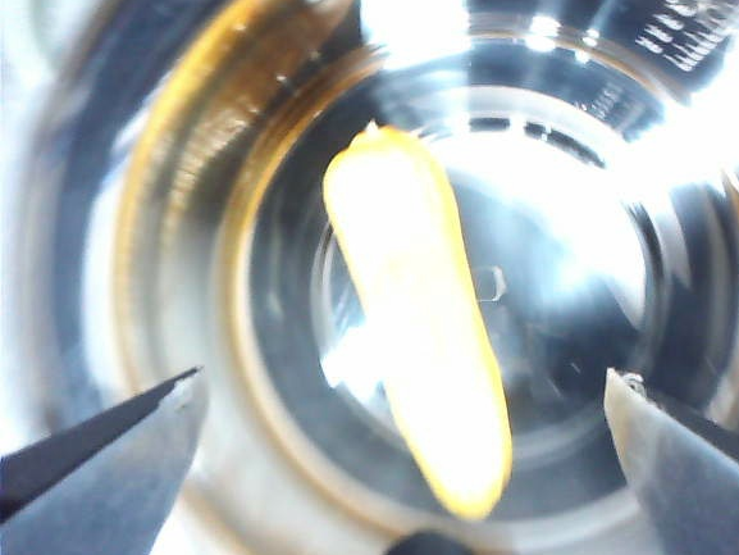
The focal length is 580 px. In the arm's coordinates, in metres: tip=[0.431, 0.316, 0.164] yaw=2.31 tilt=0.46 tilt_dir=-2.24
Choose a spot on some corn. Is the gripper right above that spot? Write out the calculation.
Corn: at (416, 367)
Where the gripper would land: (435, 383)
Gap right in the image ~ -0.007 m
Gap up in the image ~ 0.005 m
Image right, in the arm's axes = (cos(yaw), sin(yaw)) = (cos(2.31), sin(2.31)) = (-0.674, 0.739)
Image up, in the arm's axes = (-sin(yaw), cos(yaw)) = (-0.739, -0.674)
Move = gap right * image right + gap up * image up = -0.007 * (-0.674, 0.739) + 0.005 * (-0.739, -0.674) = (0.001, -0.009) m
Target = tip + move = (0.431, 0.316) + (0.001, -0.009) = (0.432, 0.307) m
Length of the move = sqrt(0.001**2 + (-0.009)**2) = 0.009 m
Lined up (within 0.02 m)? 0.009 < 0.02, so yes
